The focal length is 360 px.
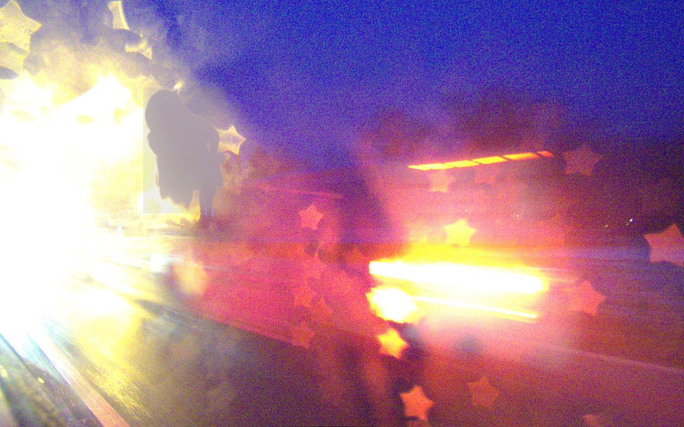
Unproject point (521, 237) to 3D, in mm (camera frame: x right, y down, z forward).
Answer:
(1081, 143, 2076)

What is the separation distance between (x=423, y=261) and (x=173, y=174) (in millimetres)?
72349

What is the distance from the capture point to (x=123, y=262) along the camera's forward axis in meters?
16.1

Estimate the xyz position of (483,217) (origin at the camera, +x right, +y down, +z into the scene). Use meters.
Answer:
(0.93, 0.03, 2.26)

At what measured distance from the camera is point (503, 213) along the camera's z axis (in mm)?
2166

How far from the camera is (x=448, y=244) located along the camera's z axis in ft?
7.73

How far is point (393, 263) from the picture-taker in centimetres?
261

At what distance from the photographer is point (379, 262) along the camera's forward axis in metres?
2.70

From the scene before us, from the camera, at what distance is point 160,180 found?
219 feet

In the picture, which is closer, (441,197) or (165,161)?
(441,197)

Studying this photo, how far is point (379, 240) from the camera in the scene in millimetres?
2700

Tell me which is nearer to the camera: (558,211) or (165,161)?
(558,211)

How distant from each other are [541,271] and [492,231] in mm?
355

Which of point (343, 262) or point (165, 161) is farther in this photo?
point (165, 161)

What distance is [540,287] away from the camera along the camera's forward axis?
1.98 metres

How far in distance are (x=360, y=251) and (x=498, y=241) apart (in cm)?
101

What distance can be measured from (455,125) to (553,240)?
2.99 ft

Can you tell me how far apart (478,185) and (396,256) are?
748 millimetres

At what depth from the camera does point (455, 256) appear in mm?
2326

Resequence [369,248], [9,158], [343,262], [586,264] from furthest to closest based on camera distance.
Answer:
[9,158]
[343,262]
[369,248]
[586,264]

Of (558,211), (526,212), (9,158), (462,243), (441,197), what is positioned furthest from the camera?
(9,158)

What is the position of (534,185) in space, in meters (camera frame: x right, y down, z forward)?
(1.17, -0.15, 2.10)

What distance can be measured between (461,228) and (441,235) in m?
0.15
